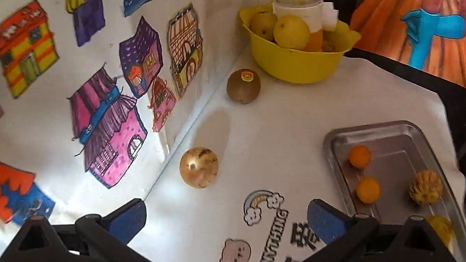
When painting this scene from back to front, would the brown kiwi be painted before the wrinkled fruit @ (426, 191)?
Yes
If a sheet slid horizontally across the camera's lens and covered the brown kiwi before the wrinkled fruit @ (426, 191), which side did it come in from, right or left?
Left
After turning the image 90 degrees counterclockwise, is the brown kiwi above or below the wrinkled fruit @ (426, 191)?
Below
